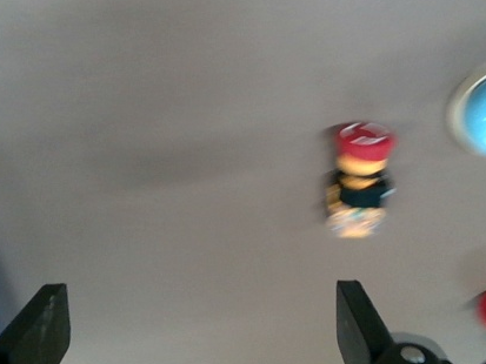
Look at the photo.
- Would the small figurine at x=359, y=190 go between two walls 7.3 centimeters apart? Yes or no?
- Yes
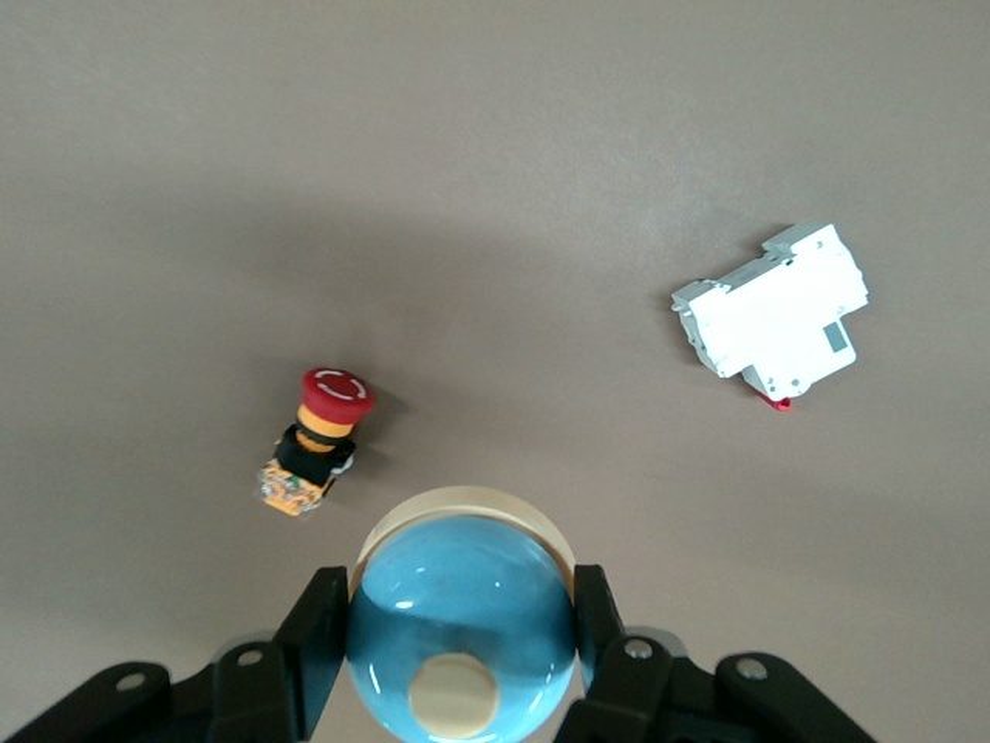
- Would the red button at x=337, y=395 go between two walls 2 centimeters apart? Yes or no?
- No
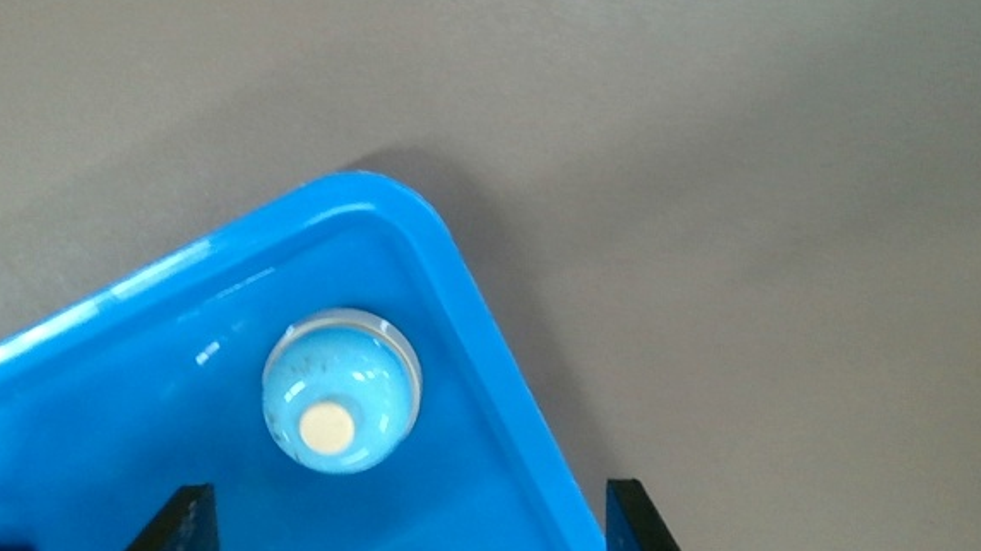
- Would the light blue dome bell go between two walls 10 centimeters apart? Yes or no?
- Yes
